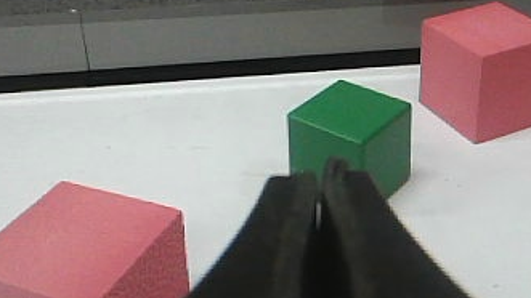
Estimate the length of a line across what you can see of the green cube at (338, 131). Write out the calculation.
True size ≈ 6.7 cm
Edge pixels: (287, 117), (409, 151)
Size in pixels = √((409 − 287)² + (151 − 117)²) = 127 px
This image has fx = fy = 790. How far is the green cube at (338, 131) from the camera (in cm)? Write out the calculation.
Distance = focal length × true size / size in pixels = 790 × 6.7 / 127 = 41.7 cm
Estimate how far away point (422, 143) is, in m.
0.467
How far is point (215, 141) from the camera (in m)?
0.475
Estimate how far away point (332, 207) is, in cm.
10.0
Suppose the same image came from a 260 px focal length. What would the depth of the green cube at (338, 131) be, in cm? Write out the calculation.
Distance = focal length × true size / size in pixels = 260 × 6.7 / 127 = 13.7 cm
